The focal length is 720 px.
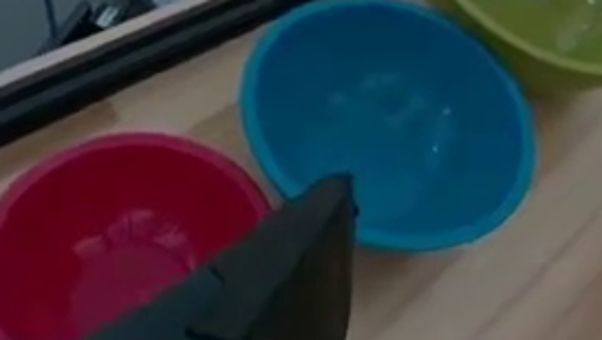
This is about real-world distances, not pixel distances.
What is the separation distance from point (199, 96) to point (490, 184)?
17.8cm

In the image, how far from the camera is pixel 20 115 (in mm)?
392

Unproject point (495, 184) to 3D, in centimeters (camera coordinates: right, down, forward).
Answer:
(10.2, 0.8, 36.7)

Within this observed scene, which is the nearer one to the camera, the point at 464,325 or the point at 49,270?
the point at 49,270

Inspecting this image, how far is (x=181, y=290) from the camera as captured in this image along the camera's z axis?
0.242 feet

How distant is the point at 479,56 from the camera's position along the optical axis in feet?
1.31

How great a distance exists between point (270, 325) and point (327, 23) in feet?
1.13

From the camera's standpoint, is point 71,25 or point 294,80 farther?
point 71,25

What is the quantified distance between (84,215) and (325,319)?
27.7cm

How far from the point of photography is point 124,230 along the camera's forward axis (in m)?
0.36

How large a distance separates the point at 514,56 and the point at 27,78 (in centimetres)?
26.4

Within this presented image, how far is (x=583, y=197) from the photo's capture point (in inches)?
17.51

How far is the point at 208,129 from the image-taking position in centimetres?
42.3

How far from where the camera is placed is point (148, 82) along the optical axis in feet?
1.42

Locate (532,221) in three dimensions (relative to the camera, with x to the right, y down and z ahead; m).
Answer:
(0.142, 0.033, 0.428)

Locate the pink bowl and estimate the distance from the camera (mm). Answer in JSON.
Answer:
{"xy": [115, 246], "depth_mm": 358}

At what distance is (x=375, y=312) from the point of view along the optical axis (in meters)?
0.38

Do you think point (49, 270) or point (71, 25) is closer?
point (49, 270)
